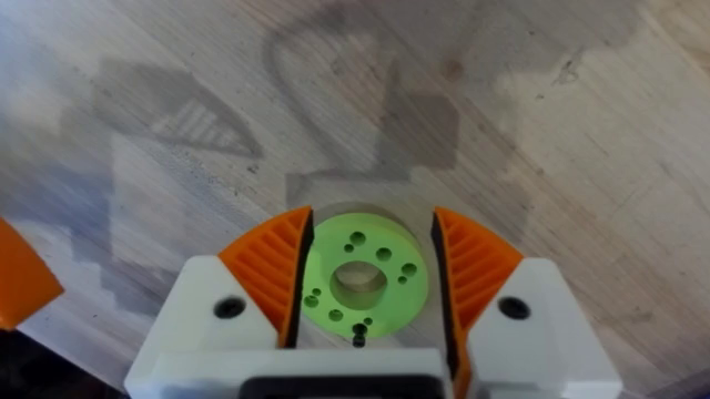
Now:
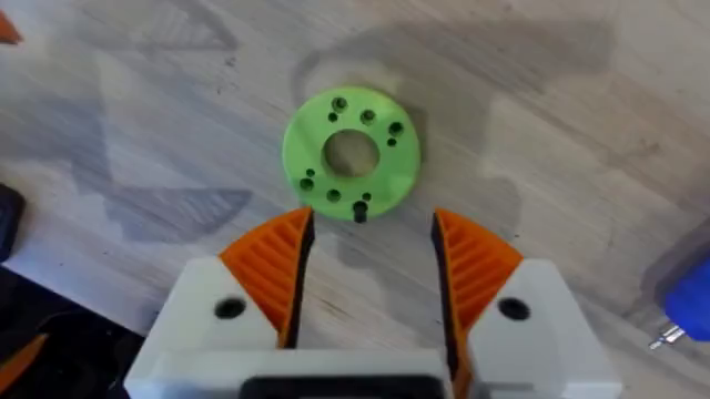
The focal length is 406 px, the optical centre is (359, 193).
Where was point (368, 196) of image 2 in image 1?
[370, 321]
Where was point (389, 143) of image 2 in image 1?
[400, 280]
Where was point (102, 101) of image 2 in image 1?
[112, 180]
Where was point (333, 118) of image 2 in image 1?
[349, 248]
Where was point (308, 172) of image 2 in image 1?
[315, 291]
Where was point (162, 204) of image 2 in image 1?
[160, 283]
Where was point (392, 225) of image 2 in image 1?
[387, 338]
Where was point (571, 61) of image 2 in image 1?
[589, 229]
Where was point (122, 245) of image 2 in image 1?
[113, 312]
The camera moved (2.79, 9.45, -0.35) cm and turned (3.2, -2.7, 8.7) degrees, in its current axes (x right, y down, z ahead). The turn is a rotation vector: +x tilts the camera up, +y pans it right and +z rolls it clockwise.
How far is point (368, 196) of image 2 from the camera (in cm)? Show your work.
In image 1: (370, 321)
Lens distortion: small
Without the rotation = (370, 321) rotated by (-3.2, 2.7, -8.7) degrees = (411, 342)
Shift in y = 342 - 196 = 146 px
Pixels from centre = 342 - 193 = 149 px
Depth = (focal length · move down - pixels from centre · move ahead) / shift = (406 · 9.45 - 149 · (-0.35)) / 146 = (3836.7 - (-52.15)) / 146 = 3888.85 / 146 = 26.6 cm
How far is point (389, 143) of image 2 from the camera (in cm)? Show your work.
In image 1: (400, 280)
Lens distortion: small
Without the rotation = (400, 280) rotated by (-3.2, 2.7, -8.7) degrees = (435, 296)
Shift in y = 296 - 143 = 153 px
Pixels from centre = 296 - 193 = 103 px
Depth = (focal length · move down - pixels from centre · move ahead) / shift = (406 · 9.45 - 103 · (-0.35)) / 153 = (3836.7 - (-36.05)) / 153 = 3872.75 / 153 = 25.3 cm
